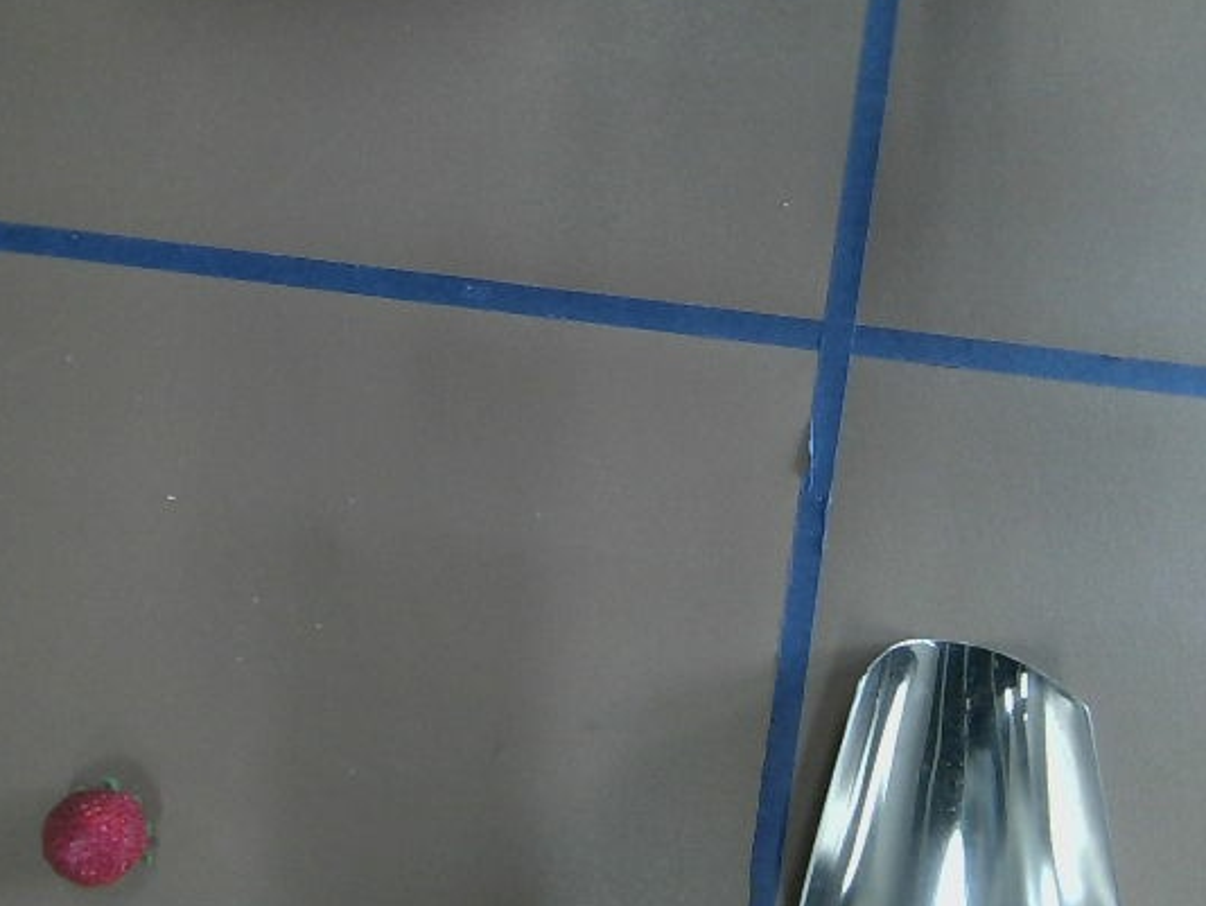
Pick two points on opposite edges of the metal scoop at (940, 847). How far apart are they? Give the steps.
Actual size: about 9.3 cm
Edges: (811, 847), (1110, 847)
Size in the image = 1110 - 811 = 299 px
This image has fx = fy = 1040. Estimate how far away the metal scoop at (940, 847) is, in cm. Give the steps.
Distance from the camera = focal length * actual size / size in the image = 1040 * 9.3 / 299 = 32.3 cm
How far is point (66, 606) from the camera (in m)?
0.354
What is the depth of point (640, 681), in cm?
34.6
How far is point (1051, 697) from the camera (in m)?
0.331
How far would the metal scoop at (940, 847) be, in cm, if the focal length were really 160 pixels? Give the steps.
Distance from the camera = focal length * actual size / size in the image = 160 * 9.3 / 299 = 5.0 cm
